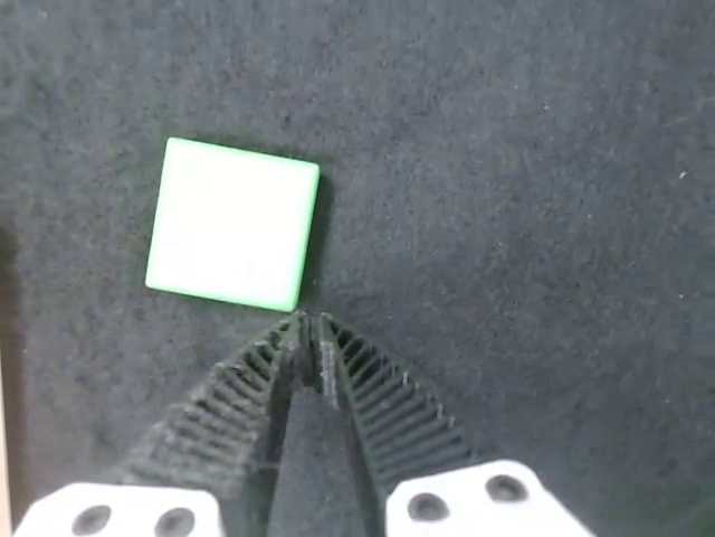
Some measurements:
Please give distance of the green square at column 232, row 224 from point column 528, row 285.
3.0in
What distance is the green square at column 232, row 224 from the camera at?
4.7in
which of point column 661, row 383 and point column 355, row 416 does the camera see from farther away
point column 661, row 383
